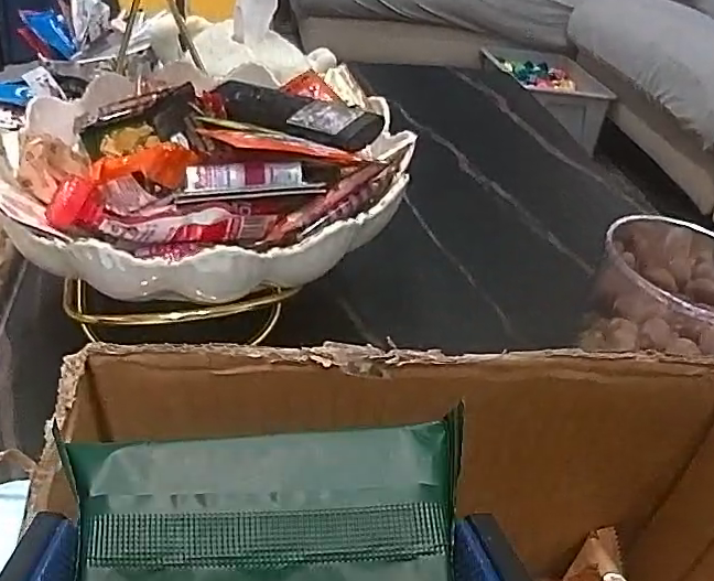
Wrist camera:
estimated depth of the spot at pixel <540, 194> - 64.5 cm
the two-tier white bowl stand @ <193, 250> distance from viewpoint - 34.8 cm
depth of the spot at pixel <253, 53> - 64.3 cm
farther one between the dark green snack packet @ <259, 548> and the open cardboard box @ <701, 484> - The open cardboard box
the spot at pixel <214, 303> depth - 34.8 cm
measured distance the dark green snack packet @ <259, 548> to the open cardboard box @ <701, 484> - 20.3 cm
